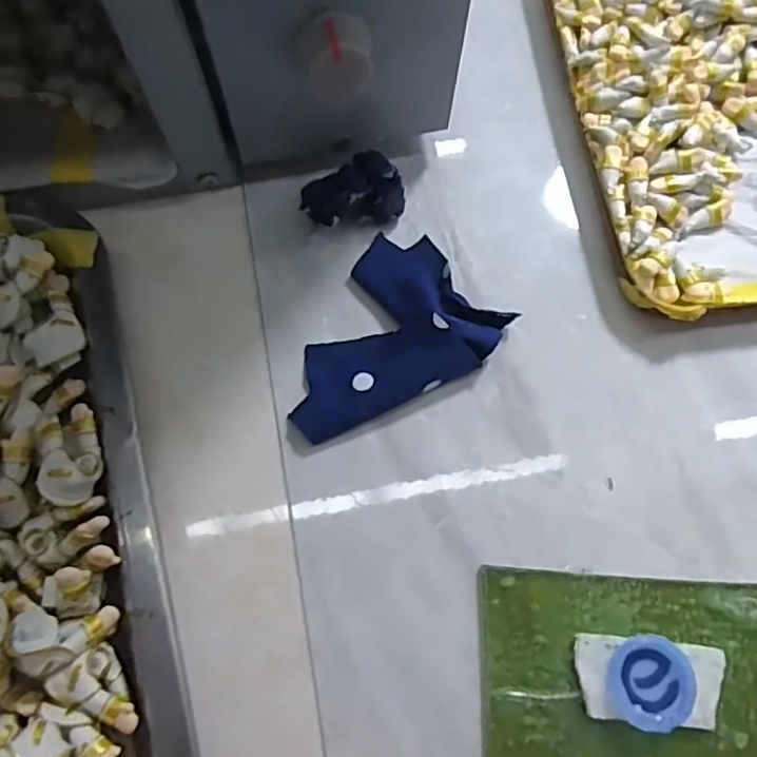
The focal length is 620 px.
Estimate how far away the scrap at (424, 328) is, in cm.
23.5
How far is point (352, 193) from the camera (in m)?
0.241
